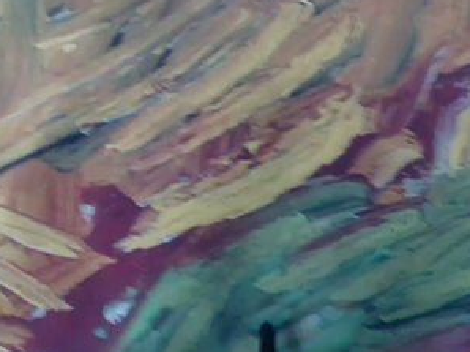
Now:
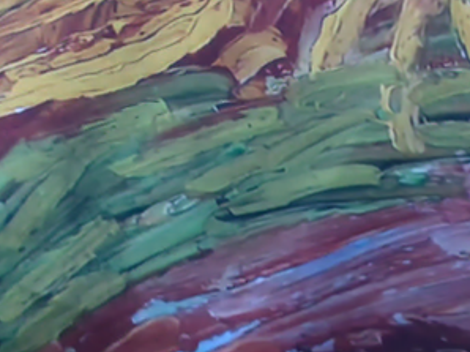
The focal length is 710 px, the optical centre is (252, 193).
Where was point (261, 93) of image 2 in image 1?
[400, 197]
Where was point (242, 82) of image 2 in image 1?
[379, 188]
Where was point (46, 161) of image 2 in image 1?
[196, 286]
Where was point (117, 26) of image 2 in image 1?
[252, 147]
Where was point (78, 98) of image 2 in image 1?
[221, 221]
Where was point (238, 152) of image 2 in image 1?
[383, 258]
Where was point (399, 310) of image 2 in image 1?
out of view
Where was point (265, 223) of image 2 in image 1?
[419, 329]
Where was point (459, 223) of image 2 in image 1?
out of view
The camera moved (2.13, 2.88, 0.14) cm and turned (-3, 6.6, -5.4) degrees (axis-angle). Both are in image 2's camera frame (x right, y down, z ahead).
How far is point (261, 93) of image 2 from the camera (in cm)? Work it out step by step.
Match in image 1: (400, 197)
Lens distortion: small
With the camera's turn undone = (400, 197) rotated by (3, -6.6, 5.4) degrees = (317, 170)
Shift in y = 170 − 93 = 77 px
Pixels from centre = 170 − 193 = -23 px
Depth = (focal length × move down − pixels from centre × move ahead) ÷ shift = (710 × 2.88 − (-23) × 0.14) ÷ 77 = (2044.8 − (-3.22)) ÷ 77 = 2048.02 ÷ 77 = 26.6 cm
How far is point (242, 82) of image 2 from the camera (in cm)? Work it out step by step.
Match in image 1: (379, 188)
Lens distortion: small
With the camera's turn undone = (379, 188) rotated by (3, -6.6, 5.4) degrees = (298, 159)
Shift in y = 159 − 82 = 77 px
Pixels from centre = 159 − 193 = -34 px
Depth = (focal length × move down − pixels from centre × move ahead) ÷ shift = (710 × 2.88 − (-34) × 0.14) ÷ 77 = (2044.8 − (-4.76)) ÷ 77 = 2049.56 ÷ 77 = 26.6 cm
